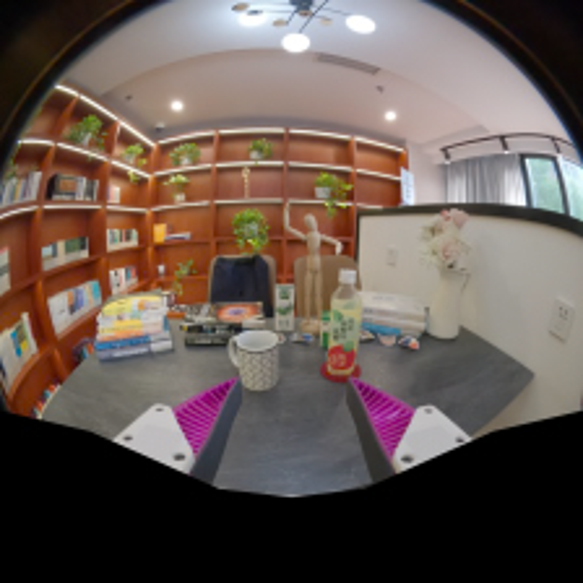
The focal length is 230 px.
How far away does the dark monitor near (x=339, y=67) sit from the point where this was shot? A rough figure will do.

Dark monitor not found

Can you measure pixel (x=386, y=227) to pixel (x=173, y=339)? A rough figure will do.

~1137 mm

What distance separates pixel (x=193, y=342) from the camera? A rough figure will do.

~540 mm

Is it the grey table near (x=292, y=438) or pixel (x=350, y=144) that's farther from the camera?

Pixel (x=350, y=144)

